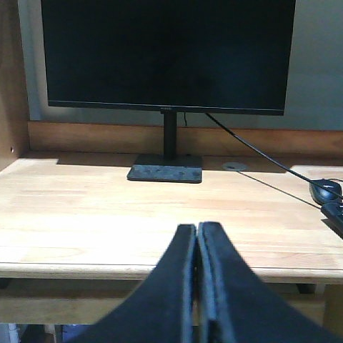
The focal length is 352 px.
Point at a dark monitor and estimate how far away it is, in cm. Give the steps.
Location: (166, 53)
Edges: (47, 91), (286, 91)
Apparent span = 286 - 47 = 239 px
True span ≈ 55.0 cm
Distance = focal length · true span / apparent span = 352 · 55.0 / 239 = 81.0 cm
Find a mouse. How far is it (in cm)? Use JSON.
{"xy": [324, 193], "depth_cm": 75.5}
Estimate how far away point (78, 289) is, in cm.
54.7
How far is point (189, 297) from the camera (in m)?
0.074
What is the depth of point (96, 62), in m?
0.794
